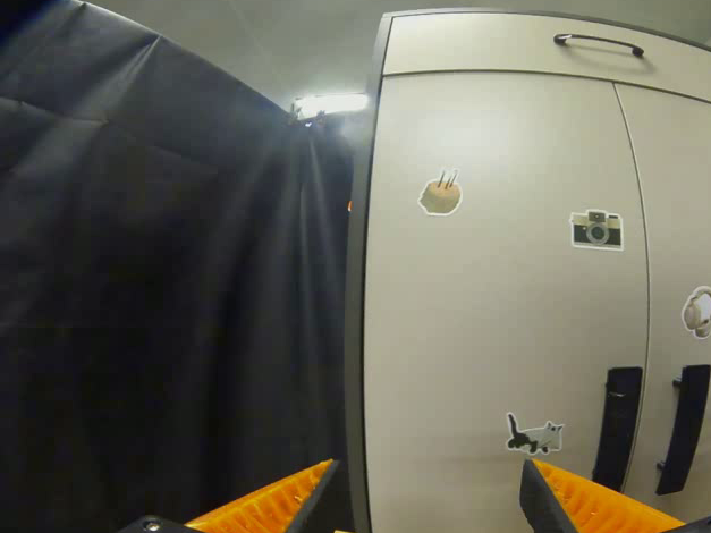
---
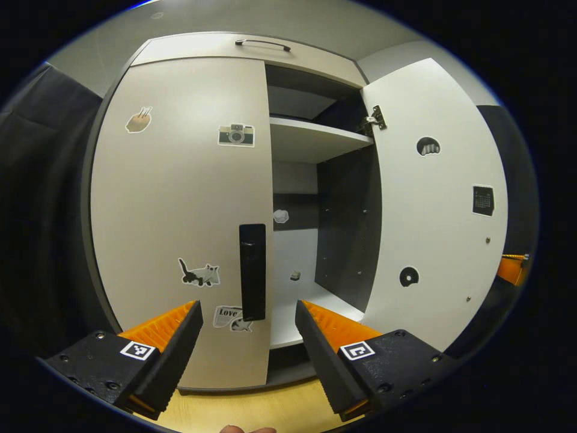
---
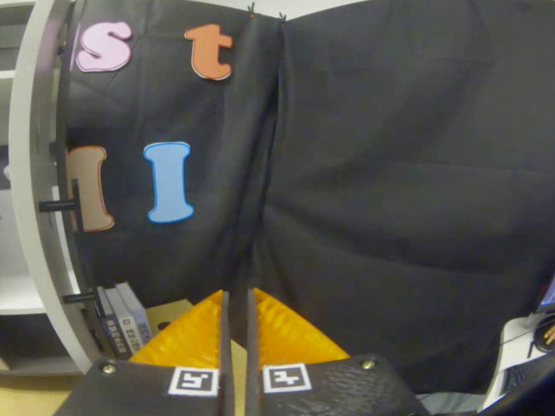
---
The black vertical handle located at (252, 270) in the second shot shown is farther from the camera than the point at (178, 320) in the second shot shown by 109 mm.
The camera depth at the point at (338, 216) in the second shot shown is 496 mm.
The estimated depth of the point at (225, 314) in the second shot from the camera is 233 mm.
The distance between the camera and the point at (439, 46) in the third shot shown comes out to 550 mm.
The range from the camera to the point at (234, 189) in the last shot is 1115 mm.
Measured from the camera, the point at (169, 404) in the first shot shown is 610 mm away.
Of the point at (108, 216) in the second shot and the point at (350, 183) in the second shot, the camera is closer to the point at (108, 216) in the second shot.
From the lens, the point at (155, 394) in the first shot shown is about 590 mm away.
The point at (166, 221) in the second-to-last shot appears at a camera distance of 197 mm.
